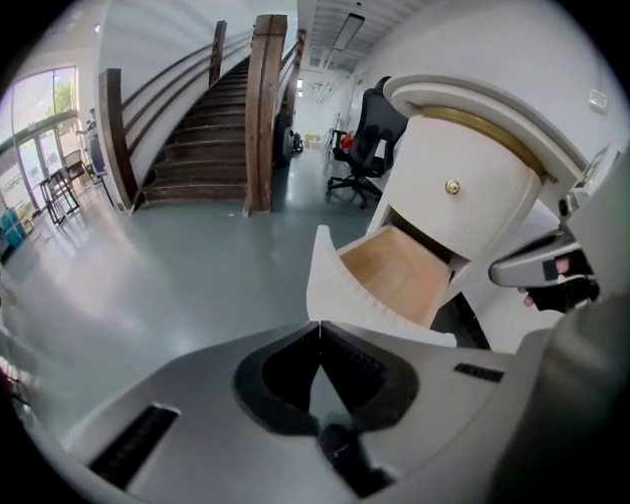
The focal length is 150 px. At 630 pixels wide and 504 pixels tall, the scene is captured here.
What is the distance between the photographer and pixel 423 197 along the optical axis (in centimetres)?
26.6

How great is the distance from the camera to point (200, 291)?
58.3 cm

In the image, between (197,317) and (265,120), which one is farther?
(265,120)

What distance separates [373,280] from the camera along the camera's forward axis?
1.288 ft

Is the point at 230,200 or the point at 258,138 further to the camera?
the point at 230,200

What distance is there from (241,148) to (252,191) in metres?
0.723

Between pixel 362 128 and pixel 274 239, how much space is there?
1.157 meters

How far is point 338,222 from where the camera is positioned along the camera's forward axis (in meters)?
1.178

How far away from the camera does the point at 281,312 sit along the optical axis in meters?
0.600

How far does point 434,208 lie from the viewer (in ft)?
0.826

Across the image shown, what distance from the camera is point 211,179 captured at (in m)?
1.146

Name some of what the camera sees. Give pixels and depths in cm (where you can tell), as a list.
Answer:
- black office chair [364, 144]: 111.0 cm
- wooden staircase [259, 102]

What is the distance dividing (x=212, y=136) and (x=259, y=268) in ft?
5.561

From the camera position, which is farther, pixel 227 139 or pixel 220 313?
pixel 227 139

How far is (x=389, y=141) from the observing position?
1.095 metres

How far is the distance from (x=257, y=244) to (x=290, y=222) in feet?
1.051

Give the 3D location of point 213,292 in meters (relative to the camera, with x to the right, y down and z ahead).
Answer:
(-0.454, 0.183, 0.596)

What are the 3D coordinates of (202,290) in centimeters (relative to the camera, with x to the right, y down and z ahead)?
(-51.1, 17.7, 58.9)
